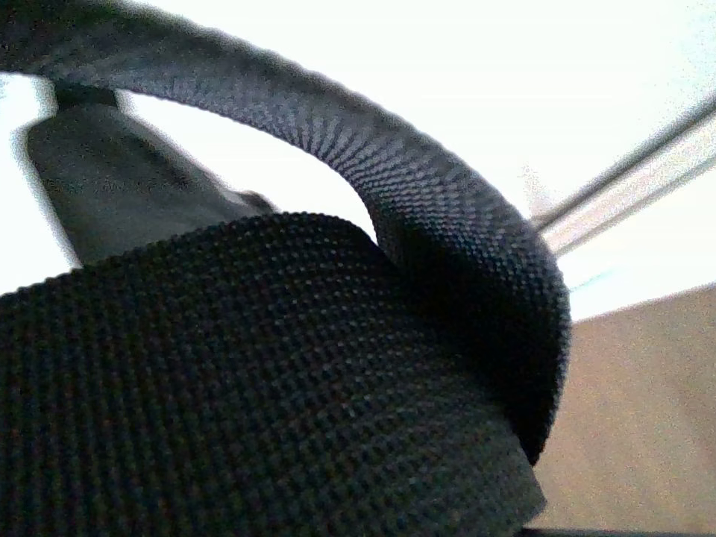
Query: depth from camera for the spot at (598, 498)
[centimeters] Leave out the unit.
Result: 116.9
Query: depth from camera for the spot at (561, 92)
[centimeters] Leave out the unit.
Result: 63.8
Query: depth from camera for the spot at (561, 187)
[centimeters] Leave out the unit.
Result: 66.5
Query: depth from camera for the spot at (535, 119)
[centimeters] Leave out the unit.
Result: 68.4
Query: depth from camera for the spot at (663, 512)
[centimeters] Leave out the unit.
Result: 121.8
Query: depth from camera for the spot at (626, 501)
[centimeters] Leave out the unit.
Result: 119.5
